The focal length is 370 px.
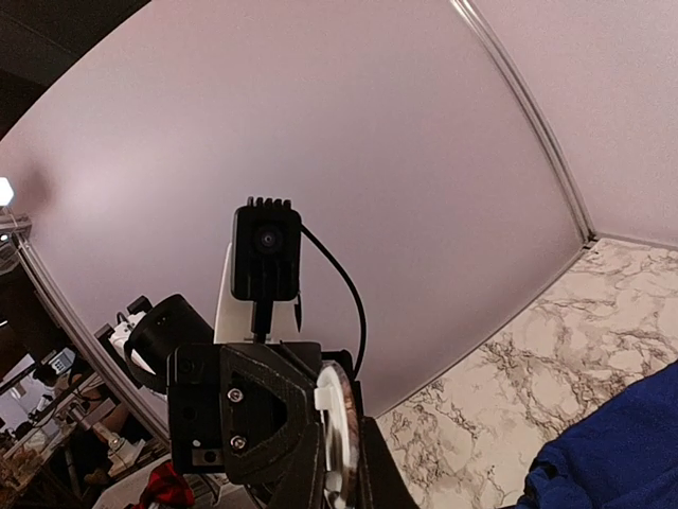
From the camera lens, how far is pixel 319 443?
78 millimetres

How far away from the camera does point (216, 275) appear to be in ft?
2.098

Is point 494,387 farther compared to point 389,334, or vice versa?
point 389,334

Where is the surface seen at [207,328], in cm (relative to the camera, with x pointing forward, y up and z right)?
(25.1, -5.5, -8.9)

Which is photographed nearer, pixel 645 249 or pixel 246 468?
pixel 246 468

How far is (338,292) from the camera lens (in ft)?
2.178

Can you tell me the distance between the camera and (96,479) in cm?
240.1

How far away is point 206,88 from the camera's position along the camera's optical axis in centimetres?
59.4

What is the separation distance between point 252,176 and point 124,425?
1159 millimetres

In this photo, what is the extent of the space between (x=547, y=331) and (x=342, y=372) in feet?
1.925

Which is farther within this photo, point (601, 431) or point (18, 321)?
point (18, 321)

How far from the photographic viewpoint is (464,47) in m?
0.634

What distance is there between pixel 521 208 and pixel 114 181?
31.91 inches

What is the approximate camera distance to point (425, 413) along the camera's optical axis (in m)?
0.567

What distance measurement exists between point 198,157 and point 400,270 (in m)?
0.425

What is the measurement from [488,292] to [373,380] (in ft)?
0.970

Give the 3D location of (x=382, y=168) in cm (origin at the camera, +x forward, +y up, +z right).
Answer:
(64.7, 15.2, 9.6)

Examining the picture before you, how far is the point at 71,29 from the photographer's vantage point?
6.429ft

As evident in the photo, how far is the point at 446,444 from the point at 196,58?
779 millimetres

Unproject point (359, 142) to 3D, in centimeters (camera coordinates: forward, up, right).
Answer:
(63.7, 19.7, 5.3)

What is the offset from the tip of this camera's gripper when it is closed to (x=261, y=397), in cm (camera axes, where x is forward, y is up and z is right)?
(5.5, -1.1, -3.1)

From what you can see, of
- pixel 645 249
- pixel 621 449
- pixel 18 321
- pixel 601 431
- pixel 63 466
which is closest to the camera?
pixel 621 449

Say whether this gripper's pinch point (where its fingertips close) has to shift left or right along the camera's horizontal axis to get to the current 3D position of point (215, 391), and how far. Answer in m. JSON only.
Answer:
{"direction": "left", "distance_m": 0.056}

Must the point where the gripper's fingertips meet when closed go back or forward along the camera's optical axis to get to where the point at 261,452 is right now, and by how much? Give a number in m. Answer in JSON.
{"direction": "forward", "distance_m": 0.031}

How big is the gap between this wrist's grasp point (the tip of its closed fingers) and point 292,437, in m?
0.022

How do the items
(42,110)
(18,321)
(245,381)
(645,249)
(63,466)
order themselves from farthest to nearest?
(63,466), (18,321), (42,110), (645,249), (245,381)

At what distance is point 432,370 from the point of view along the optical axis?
0.706 m
